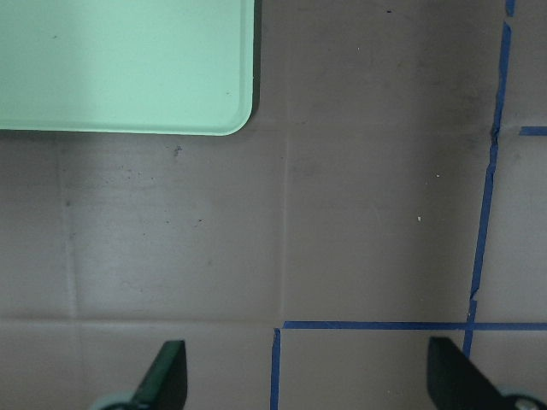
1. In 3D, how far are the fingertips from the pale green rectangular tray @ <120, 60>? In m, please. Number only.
0.371
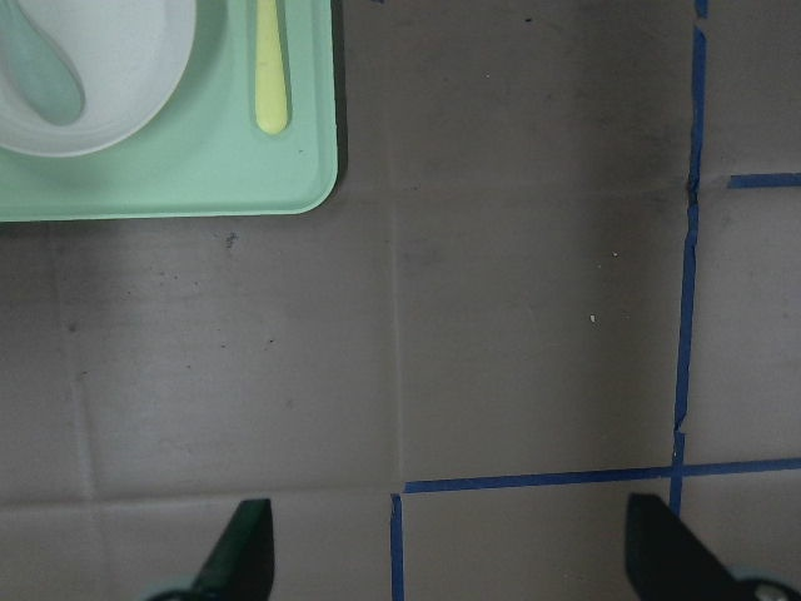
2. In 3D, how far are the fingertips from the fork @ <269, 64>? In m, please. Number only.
0.349
